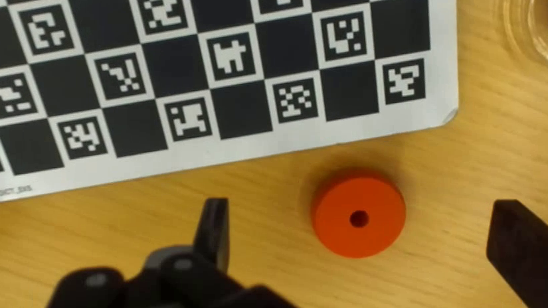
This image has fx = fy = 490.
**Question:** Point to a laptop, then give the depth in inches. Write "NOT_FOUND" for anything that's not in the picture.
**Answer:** NOT_FOUND

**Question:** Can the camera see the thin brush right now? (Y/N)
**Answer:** N.

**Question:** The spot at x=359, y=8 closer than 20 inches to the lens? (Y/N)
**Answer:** Y.

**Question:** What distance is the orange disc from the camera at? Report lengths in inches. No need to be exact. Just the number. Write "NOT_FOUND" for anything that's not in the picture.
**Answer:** 8

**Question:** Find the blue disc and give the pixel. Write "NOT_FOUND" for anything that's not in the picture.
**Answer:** NOT_FOUND

